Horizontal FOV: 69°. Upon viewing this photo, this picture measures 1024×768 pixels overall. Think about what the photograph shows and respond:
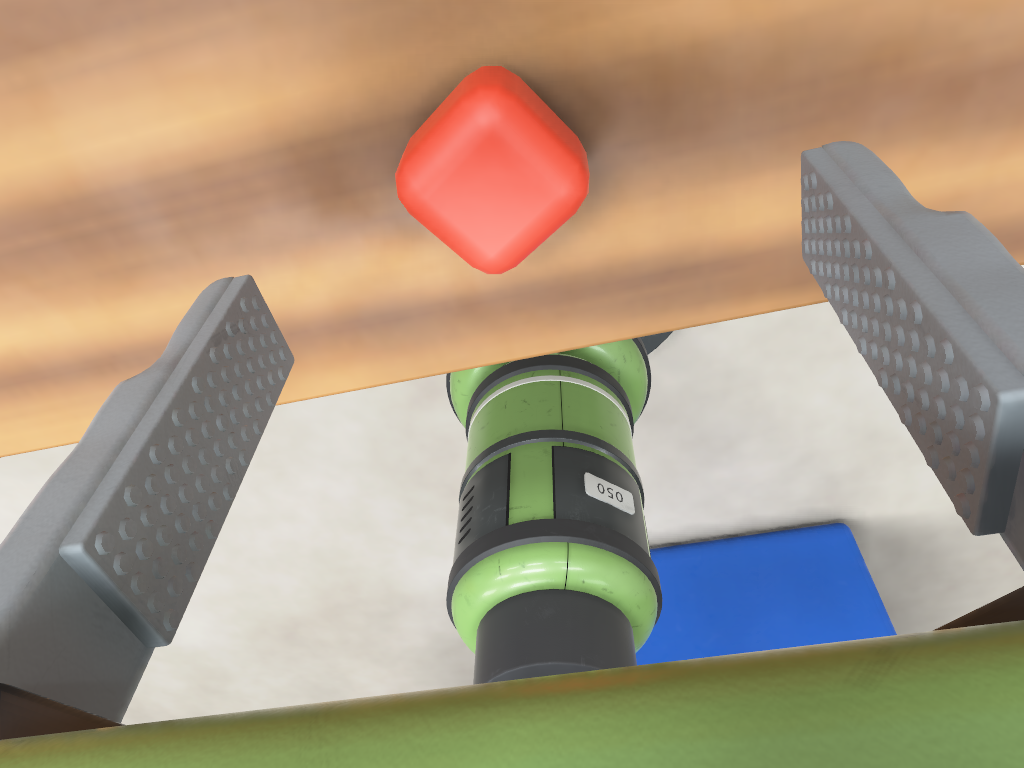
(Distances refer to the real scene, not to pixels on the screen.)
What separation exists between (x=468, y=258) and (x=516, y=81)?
3.7cm

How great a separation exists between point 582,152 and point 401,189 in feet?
0.130

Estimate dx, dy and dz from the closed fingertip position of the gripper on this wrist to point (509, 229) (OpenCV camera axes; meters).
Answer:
(-0.002, -0.009, 0.010)

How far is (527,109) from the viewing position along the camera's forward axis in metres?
0.146

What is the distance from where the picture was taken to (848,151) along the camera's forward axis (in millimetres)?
123

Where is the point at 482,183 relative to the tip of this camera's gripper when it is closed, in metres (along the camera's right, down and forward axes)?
(-0.008, -0.017, 0.004)

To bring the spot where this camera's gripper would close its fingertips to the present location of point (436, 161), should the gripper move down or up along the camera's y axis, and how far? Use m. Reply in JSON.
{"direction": "up", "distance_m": 0.021}

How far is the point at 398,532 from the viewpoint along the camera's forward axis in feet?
4.492

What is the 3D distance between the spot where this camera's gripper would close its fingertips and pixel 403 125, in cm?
5.2

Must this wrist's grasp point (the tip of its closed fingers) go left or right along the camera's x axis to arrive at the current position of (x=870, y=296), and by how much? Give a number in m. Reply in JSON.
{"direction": "right", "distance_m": 0.049}

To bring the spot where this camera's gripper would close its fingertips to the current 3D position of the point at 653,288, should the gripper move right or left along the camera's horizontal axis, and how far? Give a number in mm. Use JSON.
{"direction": "right", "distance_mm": 35}

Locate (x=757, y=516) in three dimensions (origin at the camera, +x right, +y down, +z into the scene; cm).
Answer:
(43.8, 23.6, 132.1)

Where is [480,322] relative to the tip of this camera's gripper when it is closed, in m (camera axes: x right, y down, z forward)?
(-0.011, 0.006, 0.058)

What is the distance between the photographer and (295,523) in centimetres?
136.1

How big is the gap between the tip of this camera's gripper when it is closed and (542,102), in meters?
0.039

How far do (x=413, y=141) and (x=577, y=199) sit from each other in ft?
0.122

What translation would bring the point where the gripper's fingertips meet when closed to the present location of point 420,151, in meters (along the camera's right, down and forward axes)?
(-0.020, -0.024, 0.005)

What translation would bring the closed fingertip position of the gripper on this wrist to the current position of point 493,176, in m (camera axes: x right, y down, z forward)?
(-0.006, -0.019, 0.003)

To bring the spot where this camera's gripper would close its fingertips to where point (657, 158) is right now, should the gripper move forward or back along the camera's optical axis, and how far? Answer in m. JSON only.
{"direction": "forward", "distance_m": 0.029}

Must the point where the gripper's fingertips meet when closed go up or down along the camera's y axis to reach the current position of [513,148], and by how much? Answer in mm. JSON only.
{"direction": "up", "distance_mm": 23}
